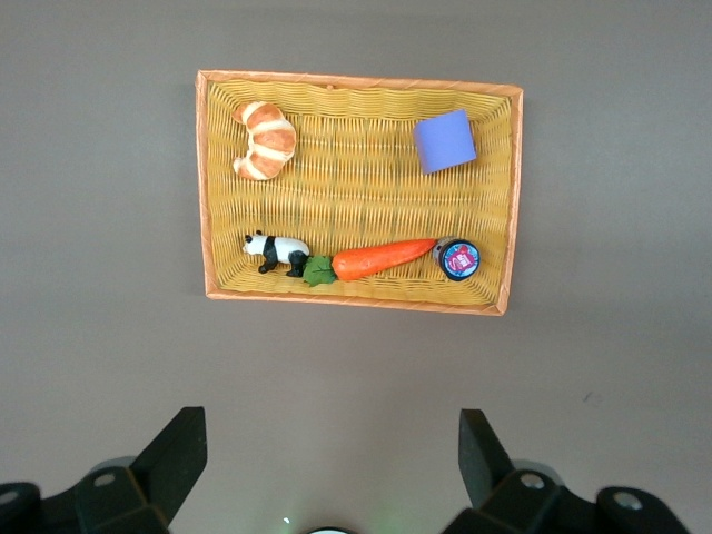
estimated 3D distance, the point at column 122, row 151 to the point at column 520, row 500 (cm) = 65.9
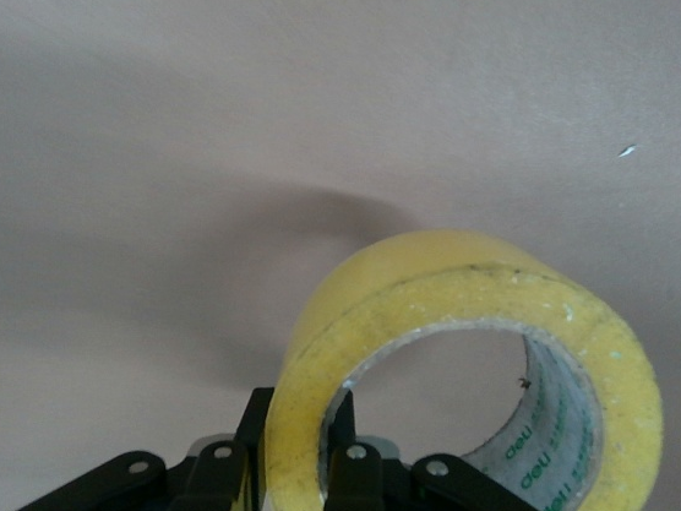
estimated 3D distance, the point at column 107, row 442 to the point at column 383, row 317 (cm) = 22.0
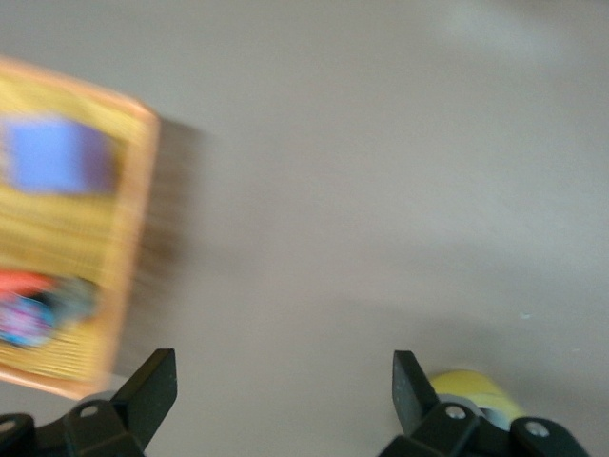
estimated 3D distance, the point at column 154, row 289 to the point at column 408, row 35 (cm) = 38.4
